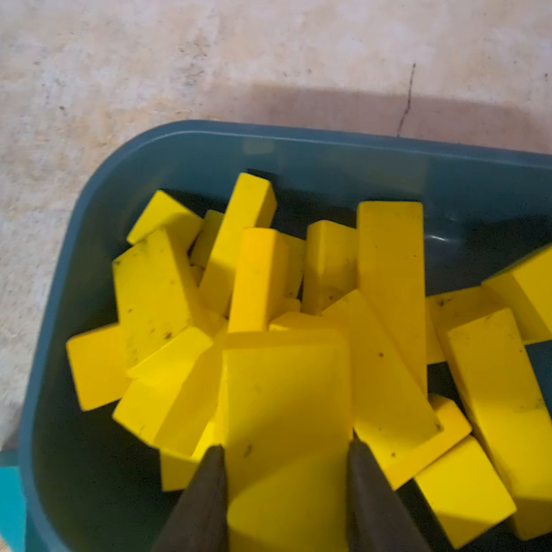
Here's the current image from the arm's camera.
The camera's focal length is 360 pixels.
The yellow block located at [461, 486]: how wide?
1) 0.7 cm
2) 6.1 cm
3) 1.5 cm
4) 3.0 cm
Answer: 4) 3.0 cm
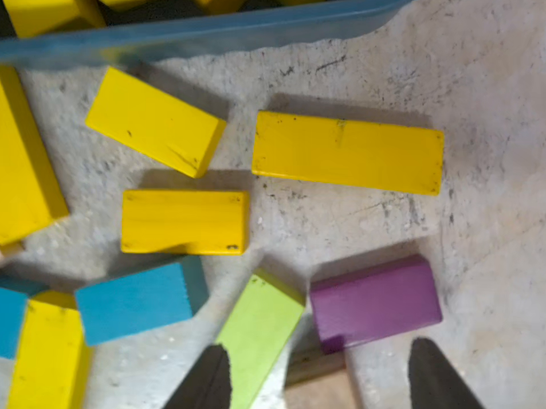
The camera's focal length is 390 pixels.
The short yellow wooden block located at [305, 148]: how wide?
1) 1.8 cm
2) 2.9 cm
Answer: 2) 2.9 cm
